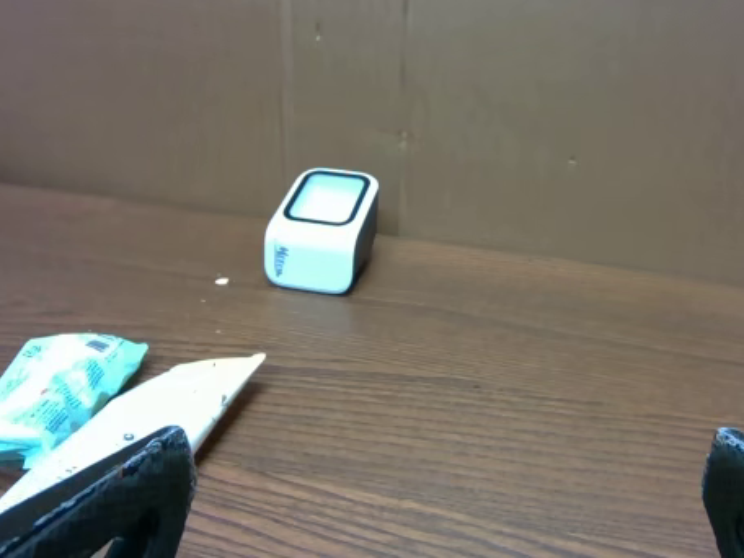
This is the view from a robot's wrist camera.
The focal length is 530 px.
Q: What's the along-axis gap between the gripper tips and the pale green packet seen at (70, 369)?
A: It's 20.2 cm.
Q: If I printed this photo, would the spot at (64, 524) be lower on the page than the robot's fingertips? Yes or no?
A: Yes.
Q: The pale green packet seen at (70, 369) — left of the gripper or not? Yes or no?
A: yes
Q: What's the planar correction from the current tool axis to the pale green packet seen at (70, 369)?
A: You'd move 24.0 cm left and 13.0 cm down.
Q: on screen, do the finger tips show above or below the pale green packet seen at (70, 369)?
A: The finger tips appear below the pale green packet seen at (70, 369) in the picture.
